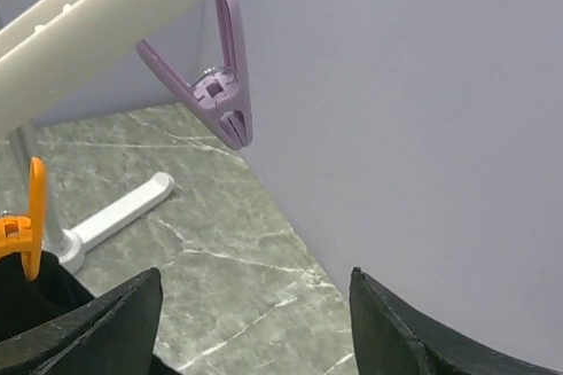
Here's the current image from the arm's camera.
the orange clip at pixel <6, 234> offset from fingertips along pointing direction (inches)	1.0
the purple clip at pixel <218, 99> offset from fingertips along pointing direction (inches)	2.2
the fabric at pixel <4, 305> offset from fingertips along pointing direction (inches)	0.6
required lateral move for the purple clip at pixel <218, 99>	left
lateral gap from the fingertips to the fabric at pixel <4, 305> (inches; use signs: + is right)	-4.4
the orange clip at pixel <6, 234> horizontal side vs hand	left
